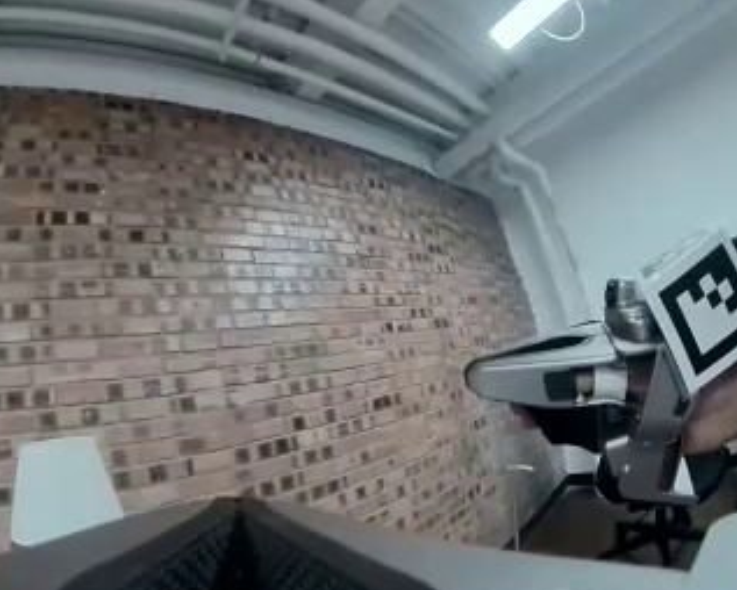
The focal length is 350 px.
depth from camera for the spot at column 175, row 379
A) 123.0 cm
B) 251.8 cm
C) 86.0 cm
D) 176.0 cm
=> C)
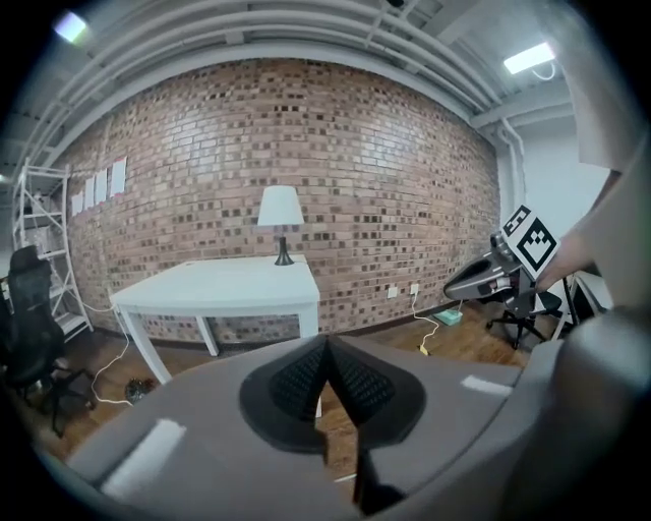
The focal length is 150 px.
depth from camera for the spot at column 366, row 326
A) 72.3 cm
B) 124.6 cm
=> B)
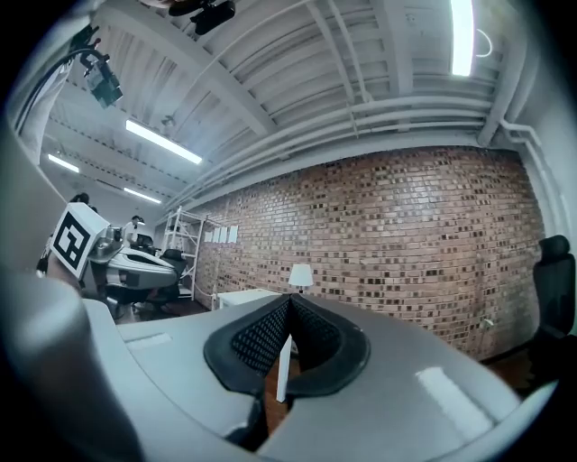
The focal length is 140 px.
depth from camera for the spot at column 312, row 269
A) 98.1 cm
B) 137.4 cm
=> B)
